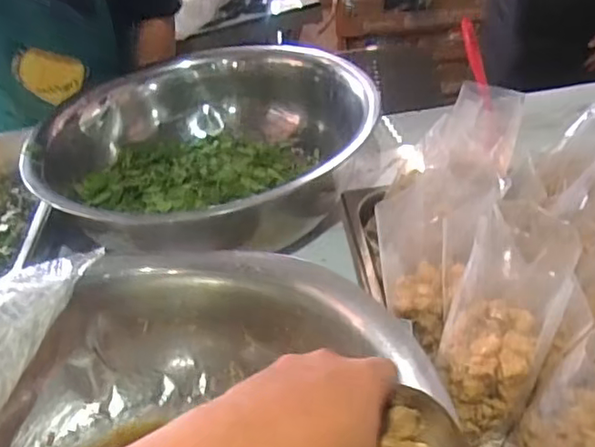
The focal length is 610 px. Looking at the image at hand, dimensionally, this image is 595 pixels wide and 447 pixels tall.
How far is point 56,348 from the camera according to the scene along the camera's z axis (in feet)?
2.299

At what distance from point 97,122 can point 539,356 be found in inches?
33.70

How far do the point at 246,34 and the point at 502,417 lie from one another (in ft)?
6.060

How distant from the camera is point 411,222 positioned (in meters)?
0.657

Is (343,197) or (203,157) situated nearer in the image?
(343,197)

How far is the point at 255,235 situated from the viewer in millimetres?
881

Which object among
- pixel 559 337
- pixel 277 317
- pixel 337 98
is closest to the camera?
pixel 559 337

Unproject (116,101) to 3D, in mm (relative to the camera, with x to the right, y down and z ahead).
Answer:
(-324, -217, 1085)

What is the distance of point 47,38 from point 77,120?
23.3cm

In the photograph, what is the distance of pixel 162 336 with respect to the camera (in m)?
0.720

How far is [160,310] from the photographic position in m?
0.709

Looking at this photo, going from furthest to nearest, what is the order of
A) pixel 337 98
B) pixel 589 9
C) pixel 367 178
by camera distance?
1. pixel 589 9
2. pixel 367 178
3. pixel 337 98

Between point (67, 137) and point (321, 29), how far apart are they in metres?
1.275

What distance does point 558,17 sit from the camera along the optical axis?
1.513 meters

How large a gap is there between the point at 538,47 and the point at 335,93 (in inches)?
32.20

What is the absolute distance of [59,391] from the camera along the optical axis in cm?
70.4

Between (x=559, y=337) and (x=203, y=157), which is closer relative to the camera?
(x=559, y=337)

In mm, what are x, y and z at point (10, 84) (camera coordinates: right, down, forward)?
(-591, -286, 1245)

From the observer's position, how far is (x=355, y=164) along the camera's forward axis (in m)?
1.126

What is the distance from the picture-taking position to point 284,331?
0.676 metres

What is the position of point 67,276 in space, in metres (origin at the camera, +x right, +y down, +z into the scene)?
(-0.253, 0.059, 0.667)

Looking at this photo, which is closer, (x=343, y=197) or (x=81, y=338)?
(x=81, y=338)

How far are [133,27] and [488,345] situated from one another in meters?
1.000
